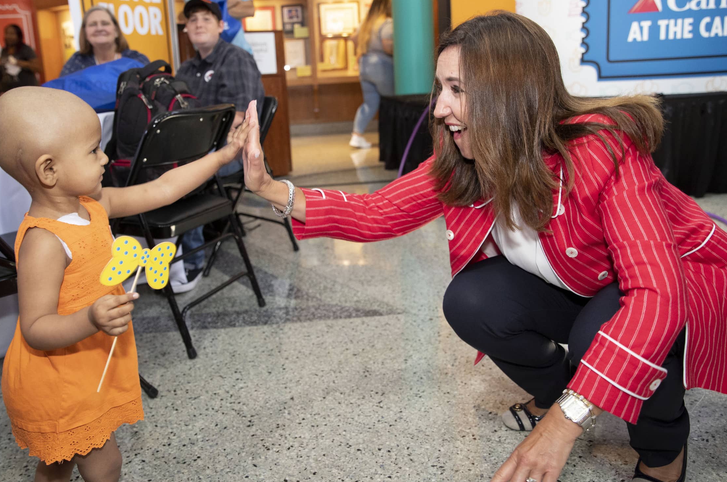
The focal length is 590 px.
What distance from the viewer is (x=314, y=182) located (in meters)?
5.26

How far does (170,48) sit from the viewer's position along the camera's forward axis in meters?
4.61

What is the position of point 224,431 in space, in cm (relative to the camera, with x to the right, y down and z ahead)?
(-39, 54, 168)

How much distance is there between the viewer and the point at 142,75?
2547mm

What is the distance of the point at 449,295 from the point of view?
1541mm

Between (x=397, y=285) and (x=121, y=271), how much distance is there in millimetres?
1896

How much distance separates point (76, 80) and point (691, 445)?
2740 mm

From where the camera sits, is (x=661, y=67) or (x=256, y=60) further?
(x=256, y=60)

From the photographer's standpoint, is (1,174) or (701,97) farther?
(701,97)

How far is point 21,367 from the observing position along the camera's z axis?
3.55ft

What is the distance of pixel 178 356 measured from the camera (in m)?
2.16

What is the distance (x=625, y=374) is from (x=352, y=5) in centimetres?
867

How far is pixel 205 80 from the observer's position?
348 cm

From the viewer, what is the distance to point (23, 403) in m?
1.09

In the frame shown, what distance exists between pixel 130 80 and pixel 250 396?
4.80 ft

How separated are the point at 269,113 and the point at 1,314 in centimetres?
150

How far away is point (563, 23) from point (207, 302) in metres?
2.83

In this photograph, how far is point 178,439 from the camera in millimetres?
1653

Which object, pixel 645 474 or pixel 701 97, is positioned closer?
pixel 645 474

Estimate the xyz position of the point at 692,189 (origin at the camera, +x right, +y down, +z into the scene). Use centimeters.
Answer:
(222, -34, 397)

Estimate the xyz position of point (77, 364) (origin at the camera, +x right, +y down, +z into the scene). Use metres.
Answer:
(-0.53, 0.23, 1.10)

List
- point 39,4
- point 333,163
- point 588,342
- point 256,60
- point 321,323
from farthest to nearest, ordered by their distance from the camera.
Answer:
point 39,4
point 333,163
point 256,60
point 321,323
point 588,342

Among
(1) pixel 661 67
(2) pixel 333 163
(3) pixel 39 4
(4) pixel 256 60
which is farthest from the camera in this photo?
(3) pixel 39 4
